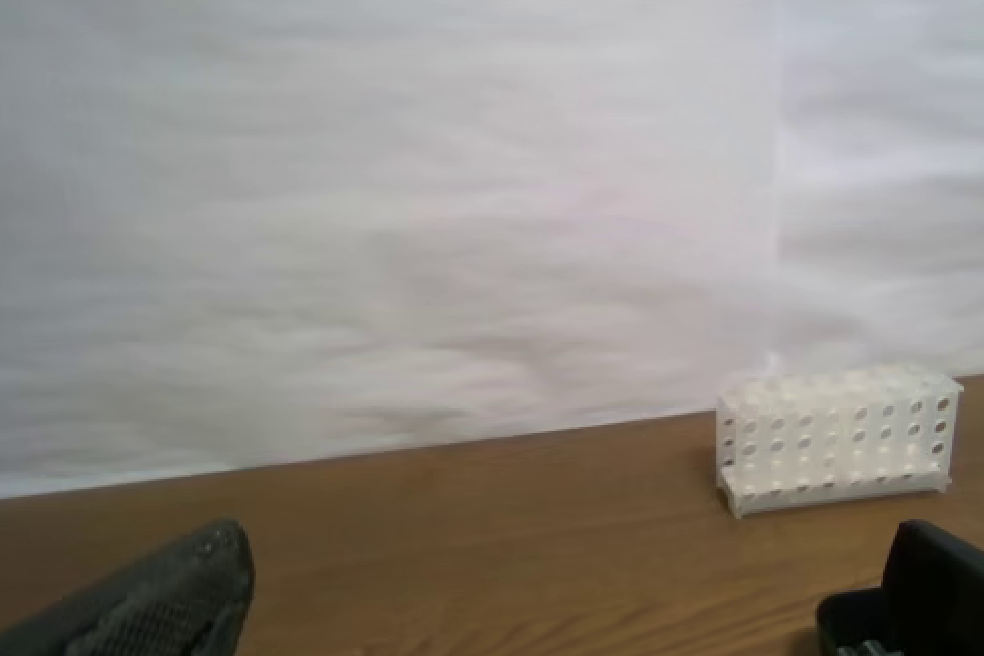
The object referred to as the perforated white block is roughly 18.9 cm long.
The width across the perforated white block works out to 10.0 cm.
